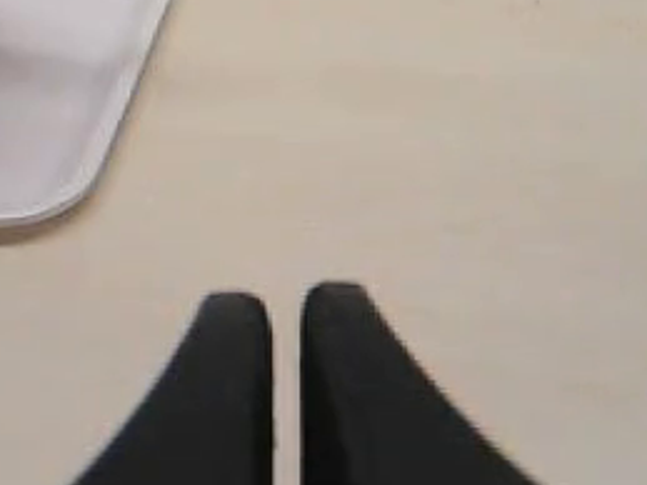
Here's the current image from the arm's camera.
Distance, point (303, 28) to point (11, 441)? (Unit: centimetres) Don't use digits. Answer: Twenty-four centimetres.
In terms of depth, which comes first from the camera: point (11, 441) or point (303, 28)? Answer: Point (11, 441).
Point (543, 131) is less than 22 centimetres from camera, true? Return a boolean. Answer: False
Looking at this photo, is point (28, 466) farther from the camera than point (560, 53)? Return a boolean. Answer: False
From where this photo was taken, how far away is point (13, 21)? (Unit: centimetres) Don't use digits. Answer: Fifty-one centimetres.
